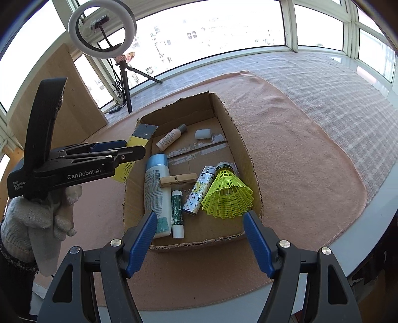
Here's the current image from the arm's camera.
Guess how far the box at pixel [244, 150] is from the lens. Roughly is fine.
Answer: about 0.19 m
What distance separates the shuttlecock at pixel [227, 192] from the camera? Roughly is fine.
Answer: about 0.18 m
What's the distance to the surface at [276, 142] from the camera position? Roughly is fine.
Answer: about 0.25 m
